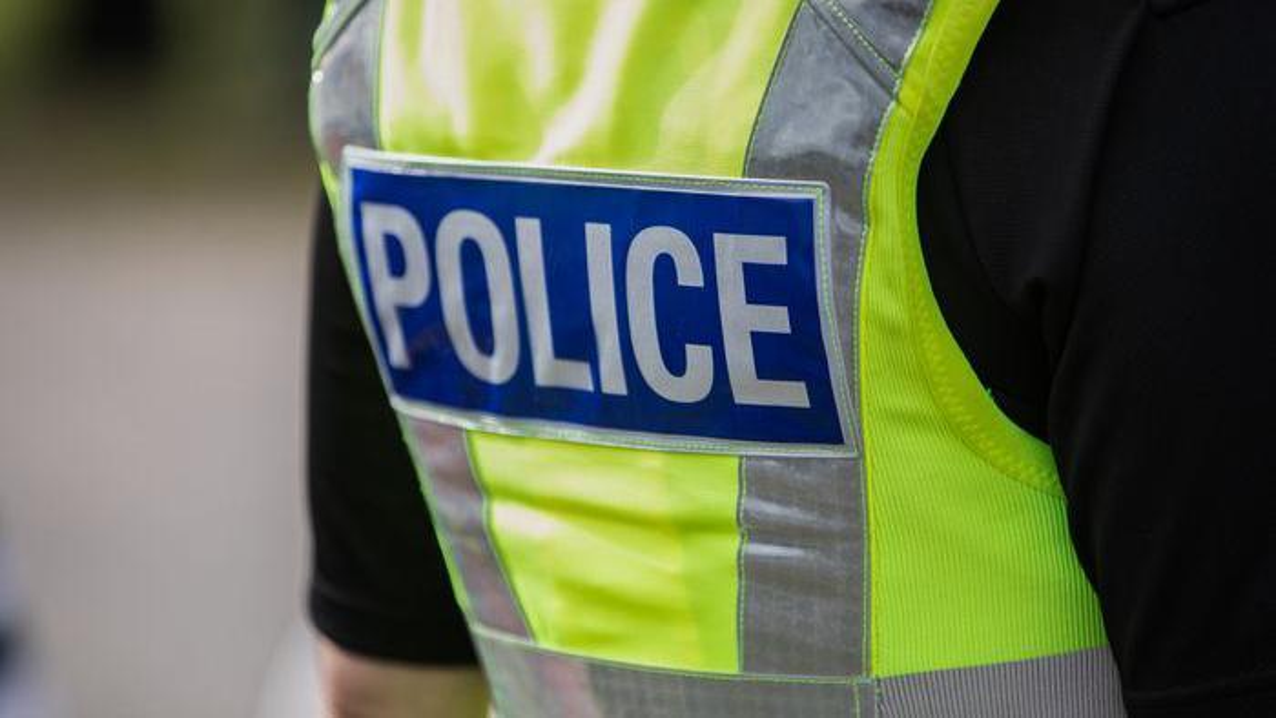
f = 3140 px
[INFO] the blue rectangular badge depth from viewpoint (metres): 1.5
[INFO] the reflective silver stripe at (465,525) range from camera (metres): 1.6
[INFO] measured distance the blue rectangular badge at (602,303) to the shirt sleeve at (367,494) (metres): 0.3
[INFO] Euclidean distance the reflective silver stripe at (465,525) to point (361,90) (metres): 0.2
